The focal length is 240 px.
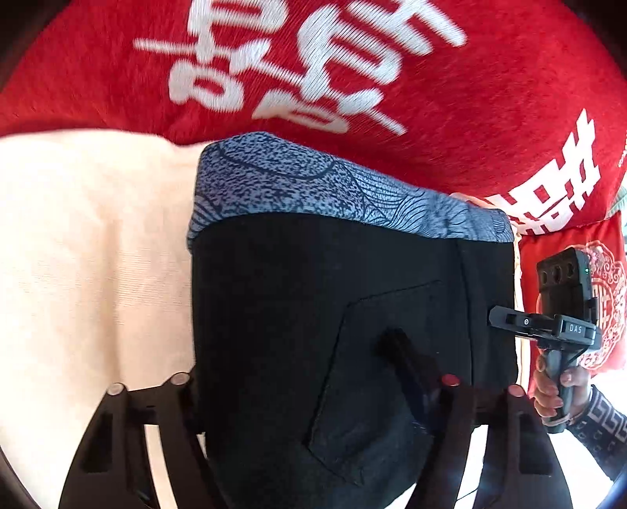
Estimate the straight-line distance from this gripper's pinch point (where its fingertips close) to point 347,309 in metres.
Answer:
0.040

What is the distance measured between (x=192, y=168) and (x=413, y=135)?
169 mm

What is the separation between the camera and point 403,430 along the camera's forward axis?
9.8 centimetres

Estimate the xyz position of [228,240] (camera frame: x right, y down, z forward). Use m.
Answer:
(-0.033, -0.010, 0.087)

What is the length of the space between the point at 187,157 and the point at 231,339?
14.4 centimetres

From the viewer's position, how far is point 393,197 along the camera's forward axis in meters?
0.119

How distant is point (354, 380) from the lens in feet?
0.301

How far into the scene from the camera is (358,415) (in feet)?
0.290

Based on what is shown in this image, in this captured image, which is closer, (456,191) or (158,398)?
(158,398)

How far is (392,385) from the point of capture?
0.328 ft

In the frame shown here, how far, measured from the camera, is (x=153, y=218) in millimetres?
142

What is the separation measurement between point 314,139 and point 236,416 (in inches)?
7.19

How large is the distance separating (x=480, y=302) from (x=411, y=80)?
0.167 meters

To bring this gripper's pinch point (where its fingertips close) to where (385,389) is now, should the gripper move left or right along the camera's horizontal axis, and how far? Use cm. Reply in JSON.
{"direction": "right", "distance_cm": 3.3}

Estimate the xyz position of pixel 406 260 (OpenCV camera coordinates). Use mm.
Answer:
(48, -4, 122)

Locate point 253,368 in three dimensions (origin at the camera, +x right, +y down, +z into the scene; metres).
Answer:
(-0.021, 0.035, 0.076)

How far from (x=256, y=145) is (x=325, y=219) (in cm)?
4.6

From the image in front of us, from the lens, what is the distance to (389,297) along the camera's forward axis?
0.366ft

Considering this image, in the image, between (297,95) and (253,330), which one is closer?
(253,330)

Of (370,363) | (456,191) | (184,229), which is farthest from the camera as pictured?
(456,191)

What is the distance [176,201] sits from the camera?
14.9cm

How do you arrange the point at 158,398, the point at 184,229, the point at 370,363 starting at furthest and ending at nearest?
the point at 184,229
the point at 370,363
the point at 158,398

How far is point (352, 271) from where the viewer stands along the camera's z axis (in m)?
0.102

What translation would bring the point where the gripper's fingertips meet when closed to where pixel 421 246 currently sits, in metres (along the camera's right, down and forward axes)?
(0.062, -0.047, 0.000)

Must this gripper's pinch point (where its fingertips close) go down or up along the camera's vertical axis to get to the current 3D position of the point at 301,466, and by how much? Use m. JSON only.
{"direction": "down", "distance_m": 0.042}

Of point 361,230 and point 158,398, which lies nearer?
point 158,398

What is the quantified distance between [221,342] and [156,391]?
33 millimetres
